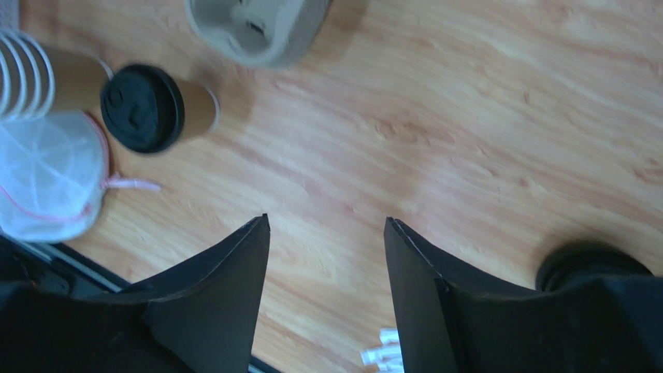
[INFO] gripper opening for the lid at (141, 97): 7.9 cm.
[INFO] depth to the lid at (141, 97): 30.5 cm.
